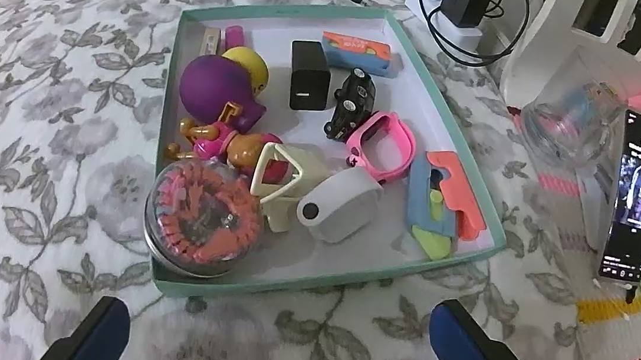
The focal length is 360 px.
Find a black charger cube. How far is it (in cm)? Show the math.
Pixel: (307, 59)
Edge pixels: (290, 74), (329, 76)
Size in the image = √((329 − 290)² + (76 − 74)²) = 39 px
Real size ≈ 3.0 cm
Distance from the camera = focal length × real size / size in the image = 360 × 3.0 / 39 = 27.7 cm
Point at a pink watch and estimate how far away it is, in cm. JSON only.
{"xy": [389, 122], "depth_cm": 28.0}
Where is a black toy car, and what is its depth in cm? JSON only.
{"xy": [357, 93], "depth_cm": 26.9}
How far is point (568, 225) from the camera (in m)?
0.265
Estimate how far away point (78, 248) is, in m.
0.226
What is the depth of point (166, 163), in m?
0.245
